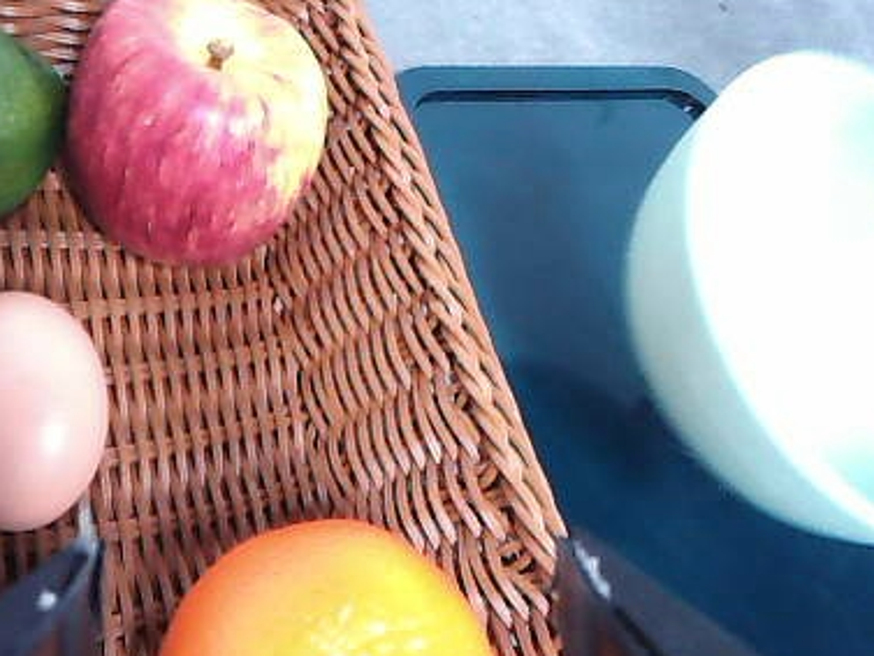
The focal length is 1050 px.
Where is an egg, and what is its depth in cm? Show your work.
Pixel: (15, 402)
Endpoints: (13, 293), (13, 529)
Span in pixels = 529 - 293 = 236 px
Real span: about 5.7 cm
Depth = focal length * real span / span in pixels = 1050 * 5.7 / 236 = 25.4 cm
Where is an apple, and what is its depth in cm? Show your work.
Pixel: (195, 140)
Endpoints: (130, 246), (251, 3)
Span in pixels = sqrt((251 - 130)^2 + (246 - 3)^2) = 271 px
Real span: about 7.6 cm
Depth = focal length * real span / span in pixels = 1050 * 7.6 / 271 = 29.4 cm
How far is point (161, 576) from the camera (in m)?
0.277
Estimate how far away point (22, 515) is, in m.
0.245
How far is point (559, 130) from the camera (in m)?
0.420
